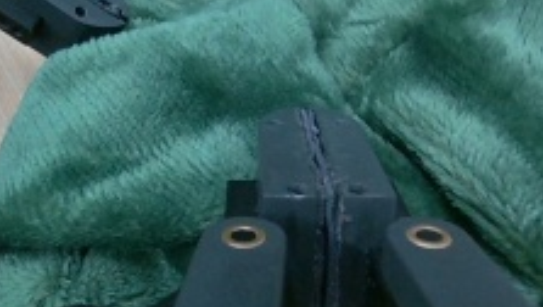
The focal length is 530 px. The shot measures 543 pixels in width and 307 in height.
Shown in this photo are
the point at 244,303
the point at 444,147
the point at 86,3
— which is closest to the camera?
the point at 244,303

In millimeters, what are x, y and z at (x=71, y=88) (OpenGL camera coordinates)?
(-37, 12, -97)

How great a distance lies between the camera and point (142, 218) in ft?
0.305

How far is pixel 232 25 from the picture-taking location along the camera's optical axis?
0.386 feet

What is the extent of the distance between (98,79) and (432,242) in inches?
2.55

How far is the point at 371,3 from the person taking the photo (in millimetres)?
130

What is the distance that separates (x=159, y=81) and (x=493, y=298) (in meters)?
0.067

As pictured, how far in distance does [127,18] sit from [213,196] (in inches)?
2.95

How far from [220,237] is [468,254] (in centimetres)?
3.2

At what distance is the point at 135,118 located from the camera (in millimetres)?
95

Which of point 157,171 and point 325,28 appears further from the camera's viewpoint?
point 325,28

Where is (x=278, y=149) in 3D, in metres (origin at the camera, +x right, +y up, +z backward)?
(0.001, 0.001, -0.088)

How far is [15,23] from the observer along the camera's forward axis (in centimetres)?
13.7

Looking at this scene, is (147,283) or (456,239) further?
(147,283)

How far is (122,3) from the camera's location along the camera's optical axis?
147 millimetres

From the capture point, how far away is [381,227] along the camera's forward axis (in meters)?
0.078

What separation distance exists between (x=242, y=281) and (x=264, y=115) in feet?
0.161

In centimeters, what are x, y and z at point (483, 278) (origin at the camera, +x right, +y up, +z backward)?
(2.5, -1.5, -6.3)

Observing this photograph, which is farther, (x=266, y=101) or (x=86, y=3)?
(x=86, y=3)

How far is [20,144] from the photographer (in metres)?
0.093

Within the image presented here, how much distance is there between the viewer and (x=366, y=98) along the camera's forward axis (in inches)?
4.48

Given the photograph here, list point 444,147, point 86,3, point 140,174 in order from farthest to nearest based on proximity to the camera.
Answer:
1. point 86,3
2. point 444,147
3. point 140,174
